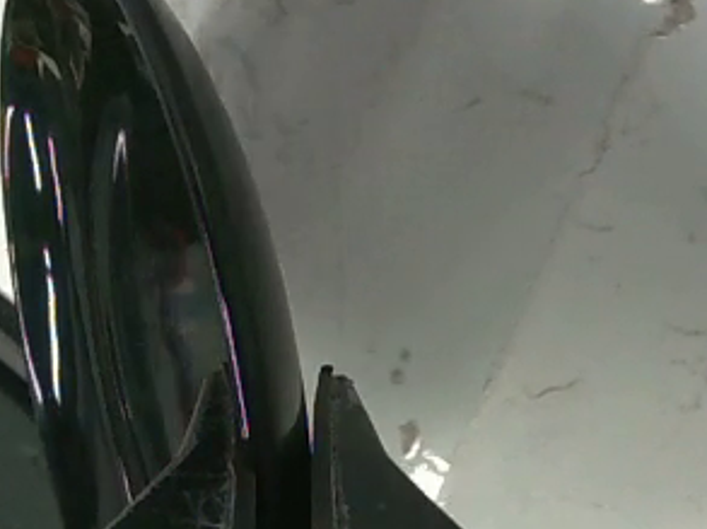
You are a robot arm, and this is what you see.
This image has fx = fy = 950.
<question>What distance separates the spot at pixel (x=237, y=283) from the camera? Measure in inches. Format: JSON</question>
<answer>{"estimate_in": 4.4}</answer>
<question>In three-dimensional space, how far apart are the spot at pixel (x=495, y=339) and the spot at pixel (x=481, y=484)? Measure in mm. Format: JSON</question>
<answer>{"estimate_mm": 35}</answer>
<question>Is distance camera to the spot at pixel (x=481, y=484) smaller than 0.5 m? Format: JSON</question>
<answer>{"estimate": true}</answer>
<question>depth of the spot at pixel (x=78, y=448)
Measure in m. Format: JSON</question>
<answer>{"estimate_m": 0.221}</answer>
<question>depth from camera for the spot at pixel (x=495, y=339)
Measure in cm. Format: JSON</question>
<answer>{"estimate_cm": 20.3}</answer>
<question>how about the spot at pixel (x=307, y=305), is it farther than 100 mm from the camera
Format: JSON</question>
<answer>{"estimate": true}</answer>
